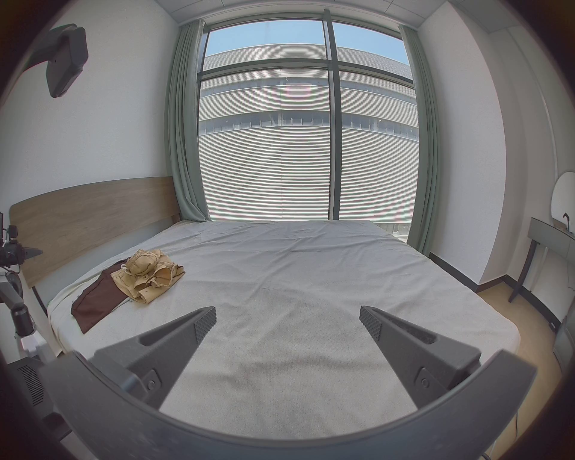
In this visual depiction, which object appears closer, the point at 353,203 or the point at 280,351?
the point at 280,351

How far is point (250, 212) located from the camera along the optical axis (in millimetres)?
1571

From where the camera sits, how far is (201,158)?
4.560ft

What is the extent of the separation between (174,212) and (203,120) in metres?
1.006

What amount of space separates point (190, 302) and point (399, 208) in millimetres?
1886

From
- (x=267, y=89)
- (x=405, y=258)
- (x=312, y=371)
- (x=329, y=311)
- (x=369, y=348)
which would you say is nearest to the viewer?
(x=312, y=371)

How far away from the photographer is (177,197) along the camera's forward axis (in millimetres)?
1332

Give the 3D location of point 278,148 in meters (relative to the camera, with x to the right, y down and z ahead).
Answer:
(-0.079, -0.800, 1.408)

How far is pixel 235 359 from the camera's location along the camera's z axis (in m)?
0.278

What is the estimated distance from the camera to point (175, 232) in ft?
3.637

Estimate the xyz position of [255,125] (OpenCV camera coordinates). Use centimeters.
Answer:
(-30.6, -103.2, 133.3)

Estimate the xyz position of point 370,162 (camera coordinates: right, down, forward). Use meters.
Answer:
(0.814, -0.657, 1.332)

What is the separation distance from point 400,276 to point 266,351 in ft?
1.940

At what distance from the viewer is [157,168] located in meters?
1.156

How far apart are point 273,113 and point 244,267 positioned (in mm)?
1466

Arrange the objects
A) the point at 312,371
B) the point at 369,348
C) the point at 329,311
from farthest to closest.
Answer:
the point at 329,311 → the point at 369,348 → the point at 312,371

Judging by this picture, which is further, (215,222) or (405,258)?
(215,222)

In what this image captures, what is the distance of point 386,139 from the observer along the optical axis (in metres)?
1.246

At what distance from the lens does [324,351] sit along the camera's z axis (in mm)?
294

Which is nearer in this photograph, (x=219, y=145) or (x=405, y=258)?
(x=405, y=258)

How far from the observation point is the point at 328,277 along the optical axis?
58.4 centimetres

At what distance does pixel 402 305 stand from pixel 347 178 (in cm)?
125.8

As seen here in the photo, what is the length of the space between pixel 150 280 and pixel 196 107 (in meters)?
1.627
